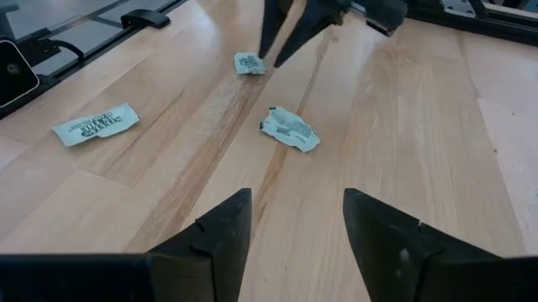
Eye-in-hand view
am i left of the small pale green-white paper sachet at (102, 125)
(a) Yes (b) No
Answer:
(b)
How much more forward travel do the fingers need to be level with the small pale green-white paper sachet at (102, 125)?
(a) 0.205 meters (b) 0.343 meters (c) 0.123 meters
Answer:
(c)
